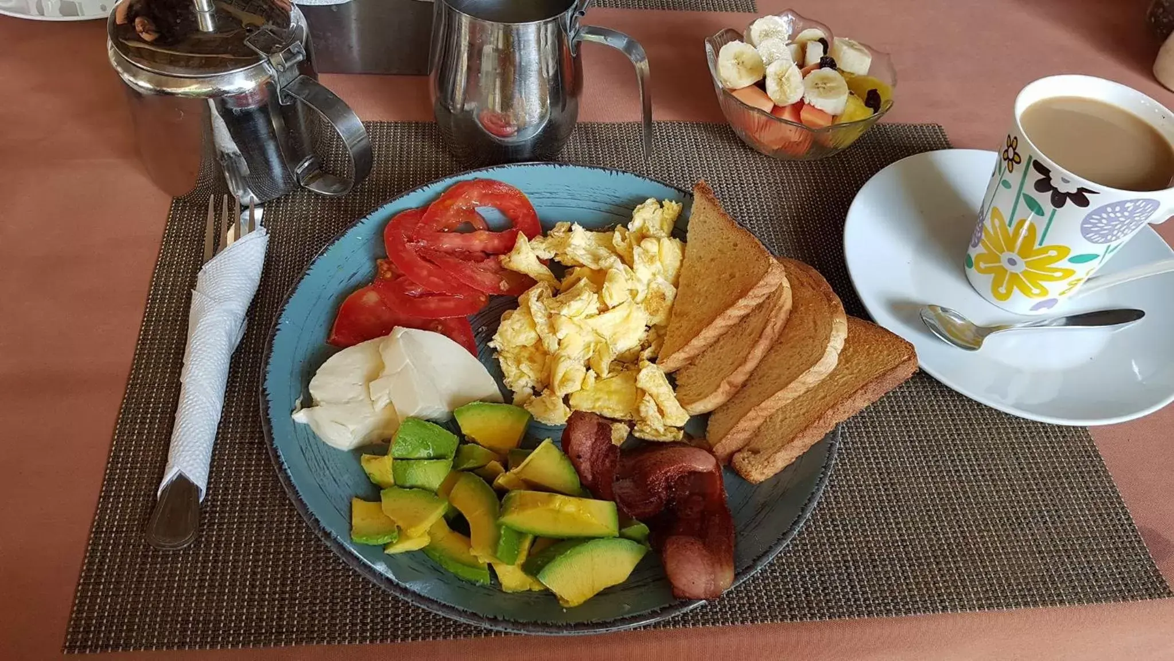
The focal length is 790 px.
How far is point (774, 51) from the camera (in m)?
0.506
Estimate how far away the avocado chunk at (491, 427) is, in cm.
35.3
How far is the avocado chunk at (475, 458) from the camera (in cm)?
34.2
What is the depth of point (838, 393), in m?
0.366
